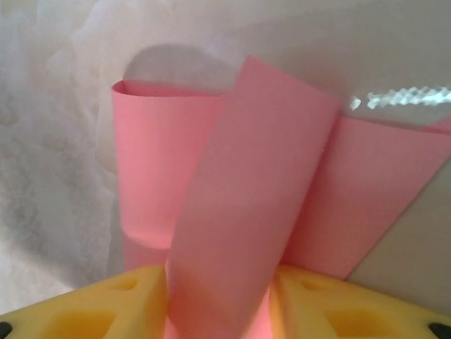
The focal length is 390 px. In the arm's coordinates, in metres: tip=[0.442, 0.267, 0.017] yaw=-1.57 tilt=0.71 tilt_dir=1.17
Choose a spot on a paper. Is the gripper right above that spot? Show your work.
Paper: pixel (248, 182)
Spot straight below the gripper: (222, 282)
Offset right in the picture ≈ 0.011 m
Offset up in the picture ≈ 0.028 m
Picture right, in the arm's axes = (cos(yaw), sin(yaw)) = (cos(-1.57), sin(-1.57)) = (0.001, -1.000)
Picture up, in the arm's axes = (-sin(yaw), cos(yaw)) = (1.000, 0.001)
Move = offset right * picture right + offset up * picture up = 0.011 * (0.001, -1.000) + 0.028 * (1.000, 0.001) = (0.028, -0.011) m
Goal = tip + move = (0.442, 0.267) + (0.028, -0.011) = (0.470, 0.256) m
Distance to move = sqrt(0.028^2 + (-0.011)^2) = 0.030 m
Lined up (within 0.02 m)? 0.030 >= 0.02, so no
